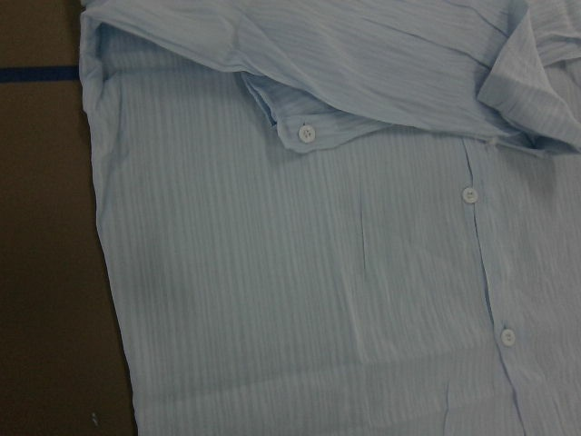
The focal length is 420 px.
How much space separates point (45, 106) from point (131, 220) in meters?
0.090

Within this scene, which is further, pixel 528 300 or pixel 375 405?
pixel 528 300

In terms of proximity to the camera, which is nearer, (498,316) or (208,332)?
(208,332)

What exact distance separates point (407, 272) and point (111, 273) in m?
0.199

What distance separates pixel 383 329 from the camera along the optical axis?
0.295 meters

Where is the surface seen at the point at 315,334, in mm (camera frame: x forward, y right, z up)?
(285, 17, -77)

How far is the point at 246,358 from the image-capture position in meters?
0.272

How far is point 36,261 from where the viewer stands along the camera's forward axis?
0.252 metres

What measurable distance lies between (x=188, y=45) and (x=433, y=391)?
28.7 centimetres

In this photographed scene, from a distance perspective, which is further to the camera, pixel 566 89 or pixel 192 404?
pixel 566 89

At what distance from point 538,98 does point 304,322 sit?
24.6cm

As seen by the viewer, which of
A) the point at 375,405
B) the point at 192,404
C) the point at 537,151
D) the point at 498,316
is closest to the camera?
the point at 192,404

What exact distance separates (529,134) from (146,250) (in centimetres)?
30.8

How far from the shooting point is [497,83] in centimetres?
32.5

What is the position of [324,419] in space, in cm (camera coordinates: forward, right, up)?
(27.9, 2.2, -13.1)

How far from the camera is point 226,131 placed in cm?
28.9

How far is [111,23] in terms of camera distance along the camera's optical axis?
10.42 inches

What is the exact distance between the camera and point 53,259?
10.03 inches

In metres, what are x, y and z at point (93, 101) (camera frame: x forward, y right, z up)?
(0.271, -0.127, 0.077)

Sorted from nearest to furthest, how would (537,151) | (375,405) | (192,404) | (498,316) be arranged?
(192,404) → (375,405) → (498,316) → (537,151)

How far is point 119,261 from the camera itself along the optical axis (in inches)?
10.29

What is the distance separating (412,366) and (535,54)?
0.872ft

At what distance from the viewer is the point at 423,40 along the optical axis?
0.327 m
